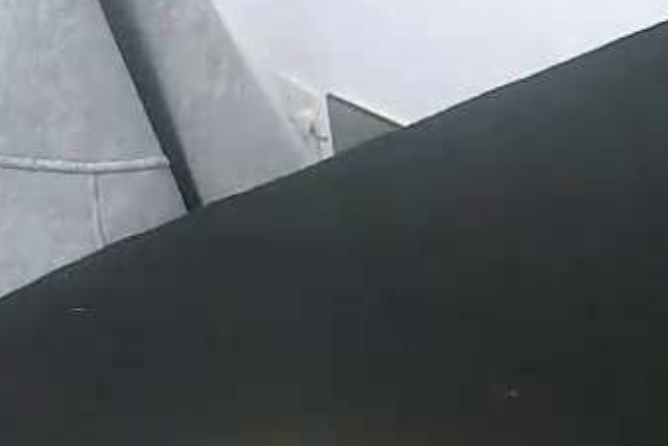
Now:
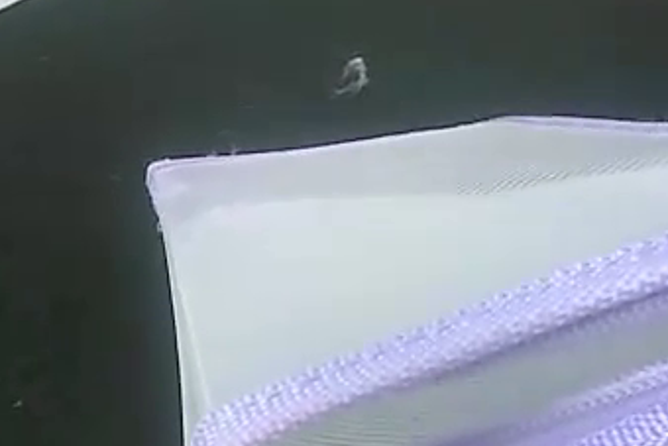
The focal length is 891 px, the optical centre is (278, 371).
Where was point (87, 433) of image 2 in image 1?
[564, 428]
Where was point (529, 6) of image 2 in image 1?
out of view
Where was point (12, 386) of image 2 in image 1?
[492, 383]
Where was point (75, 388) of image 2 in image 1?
[551, 391]
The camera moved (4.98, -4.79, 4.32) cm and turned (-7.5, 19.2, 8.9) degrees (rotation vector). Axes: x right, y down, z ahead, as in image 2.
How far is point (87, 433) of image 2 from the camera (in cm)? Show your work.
Same point in image 1: (564, 428)
Lens distortion: small
Without the rotation = (564, 428) rotated by (7.5, -19.2, -8.9) degrees = (253, 290)
Disparity in x = 253 - 87 = 166 px
Pixels from centre = 253 - 278 = -25 px
Depth = (focal length · move right - pixels from centre · move ahead) / disparity = (891 · 4.98 - (-25) · 4.32) / 166 = (4437.18 - (-108)) / 166 = 4545.18 / 166 = 27.4 cm
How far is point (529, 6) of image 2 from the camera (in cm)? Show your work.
Same point in image 1: out of view, so can't triangulate
Depth by eye ≈ 43.1 cm
